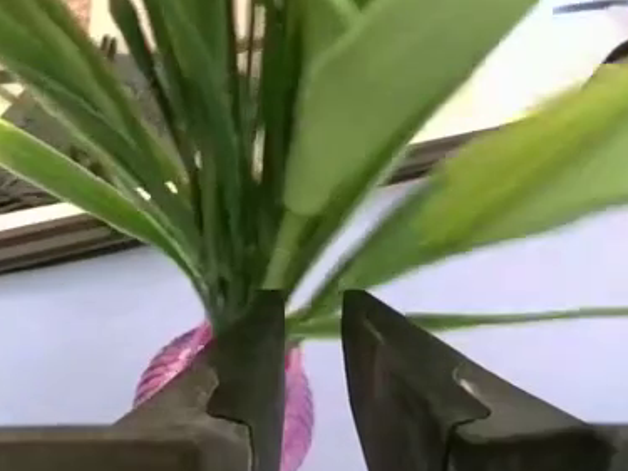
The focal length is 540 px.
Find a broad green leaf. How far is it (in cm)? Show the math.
Position in the image: (404, 57)
Edges: (352, 24), (442, 102)
Size in pixels = √((442 - 352)² + (102 - 24)²) = 119 px
Actual size ≈ 2.2 cm
Depth = focal length × actual size / size in pixels = 540 × 2.2 / 119 = 10.0 cm
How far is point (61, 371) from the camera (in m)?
0.262
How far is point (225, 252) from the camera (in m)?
0.123
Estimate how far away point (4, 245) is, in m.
0.279
